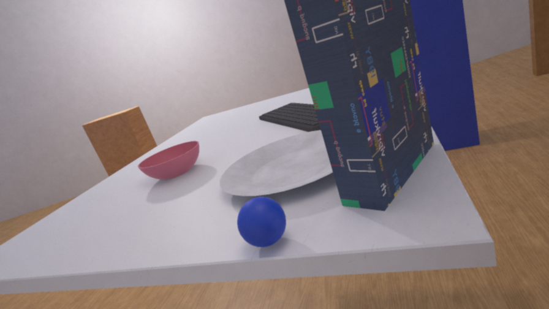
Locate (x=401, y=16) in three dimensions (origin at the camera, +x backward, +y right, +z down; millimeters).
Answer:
(-397, 157, -170)

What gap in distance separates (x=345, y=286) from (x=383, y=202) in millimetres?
942

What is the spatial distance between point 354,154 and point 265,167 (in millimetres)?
275

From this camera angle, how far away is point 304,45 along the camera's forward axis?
33.3 centimetres

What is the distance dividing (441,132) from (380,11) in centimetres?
174.2

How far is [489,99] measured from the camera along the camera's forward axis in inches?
97.15

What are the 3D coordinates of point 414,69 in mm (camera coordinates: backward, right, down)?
(-428, 187, -113)

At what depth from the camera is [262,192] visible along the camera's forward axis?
47.3cm

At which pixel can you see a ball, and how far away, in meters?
(261,222), 0.343 meters

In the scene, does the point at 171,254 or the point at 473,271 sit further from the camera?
the point at 473,271

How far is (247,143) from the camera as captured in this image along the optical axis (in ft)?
2.717

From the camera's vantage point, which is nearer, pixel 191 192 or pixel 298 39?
pixel 298 39

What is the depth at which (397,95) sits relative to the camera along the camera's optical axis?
1.277 ft

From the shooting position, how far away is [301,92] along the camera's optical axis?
1.303 meters

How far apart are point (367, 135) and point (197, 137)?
86.5 centimetres

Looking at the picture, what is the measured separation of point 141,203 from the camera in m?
0.650

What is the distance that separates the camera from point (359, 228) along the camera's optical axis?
0.349 meters

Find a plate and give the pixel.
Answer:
[279, 166]

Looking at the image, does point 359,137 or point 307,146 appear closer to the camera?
point 359,137

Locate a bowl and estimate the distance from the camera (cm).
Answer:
(173, 165), 70.2 cm
